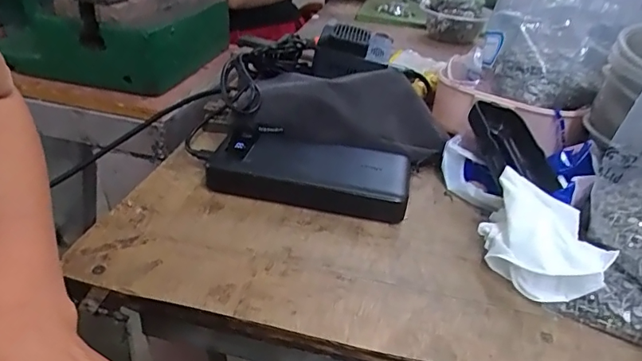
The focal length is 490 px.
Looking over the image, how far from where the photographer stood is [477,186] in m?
0.40

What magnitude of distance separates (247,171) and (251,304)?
0.379ft

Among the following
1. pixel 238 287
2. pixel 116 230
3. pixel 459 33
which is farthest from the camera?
pixel 459 33

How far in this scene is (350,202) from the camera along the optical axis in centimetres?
36.7

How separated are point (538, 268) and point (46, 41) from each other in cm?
60.7

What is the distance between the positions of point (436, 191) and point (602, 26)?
8.72 inches

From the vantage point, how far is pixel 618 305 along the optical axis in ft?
0.94

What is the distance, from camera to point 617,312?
28.4 cm

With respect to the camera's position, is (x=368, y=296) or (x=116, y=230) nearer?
(x=368, y=296)

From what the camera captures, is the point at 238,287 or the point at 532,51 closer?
the point at 238,287

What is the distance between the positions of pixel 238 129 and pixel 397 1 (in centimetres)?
77.5

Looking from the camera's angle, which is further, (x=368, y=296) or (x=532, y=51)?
(x=532, y=51)

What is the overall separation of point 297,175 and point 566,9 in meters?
0.28

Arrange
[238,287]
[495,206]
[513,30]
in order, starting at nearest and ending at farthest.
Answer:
[238,287], [495,206], [513,30]

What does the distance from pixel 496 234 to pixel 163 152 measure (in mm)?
423

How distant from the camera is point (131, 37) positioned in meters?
0.58

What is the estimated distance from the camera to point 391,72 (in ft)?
1.61

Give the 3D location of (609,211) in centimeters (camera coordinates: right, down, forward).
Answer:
(18.8, 2.0, 31.8)

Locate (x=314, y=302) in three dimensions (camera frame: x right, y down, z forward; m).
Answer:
(-0.004, 0.073, 0.294)

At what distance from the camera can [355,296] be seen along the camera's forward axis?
0.987 feet

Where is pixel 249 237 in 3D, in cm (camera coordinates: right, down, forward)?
(-4.9, 3.9, 33.9)

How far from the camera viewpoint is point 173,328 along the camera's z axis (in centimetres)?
32.0

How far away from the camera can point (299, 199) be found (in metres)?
0.37
